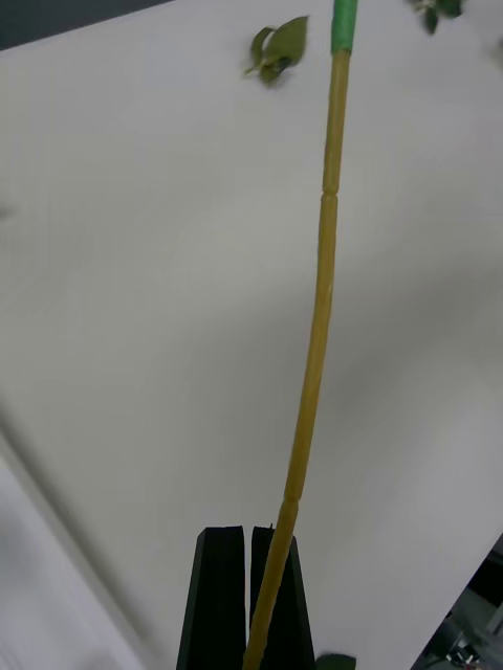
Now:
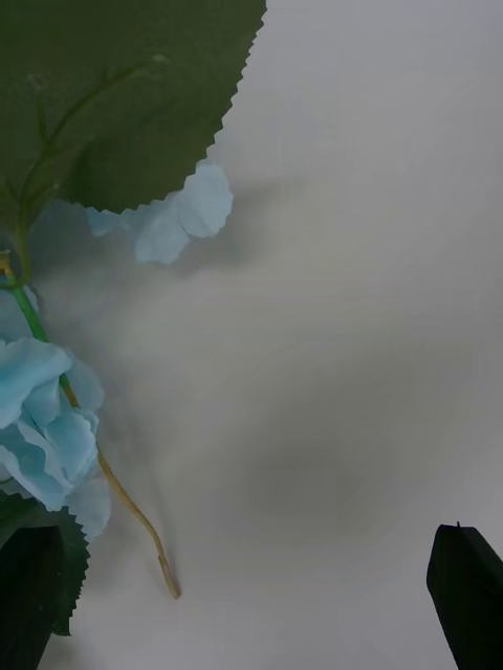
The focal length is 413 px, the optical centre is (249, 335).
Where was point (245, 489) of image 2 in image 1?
[244, 491]
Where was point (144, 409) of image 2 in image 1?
[177, 446]
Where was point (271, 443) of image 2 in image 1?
[255, 458]
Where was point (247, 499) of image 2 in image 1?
[247, 498]
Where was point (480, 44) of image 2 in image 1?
[317, 234]
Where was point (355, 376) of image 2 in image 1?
[295, 410]
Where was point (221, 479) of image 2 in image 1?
[229, 487]
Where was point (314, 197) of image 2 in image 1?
[251, 315]
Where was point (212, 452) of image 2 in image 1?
[220, 469]
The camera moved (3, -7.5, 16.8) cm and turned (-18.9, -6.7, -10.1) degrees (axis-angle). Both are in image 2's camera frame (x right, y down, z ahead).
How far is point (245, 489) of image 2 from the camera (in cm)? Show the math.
Match in image 1: (244, 491)
Lens distortion: small
Without the rotation = (244, 491) rotated by (18.9, 6.7, 10.1) degrees = (277, 350)
Shift in y = 350 - 489 = -139 px
Pixels from centre = 350 - 335 = 15 px
Depth = (focal length * move down - pixels from centre * move ahead) / shift = (413 * (-7.5) - 15 * 16.8) / (-139) = (-3097.5 - 252) / (-139) = -3349.5 / (-139) = 24.1 cm
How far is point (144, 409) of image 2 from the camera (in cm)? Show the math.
Match in image 1: (177, 446)
Lens distortion: small
Without the rotation = (177, 446) rotated by (18.9, 6.7, 10.1) degrees = (222, 298)
Shift in y = 298 - 409 = -111 px
Pixels from centre = 298 - 335 = -37 px
Depth = (focal length * move down - pixels from centre * move ahead) / shift = (413 * (-7.5) - (-37) * 16.8) / (-111) = (-3097.5 - (-621.6)) / (-111) = -2475.9 / (-111) = 22.3 cm
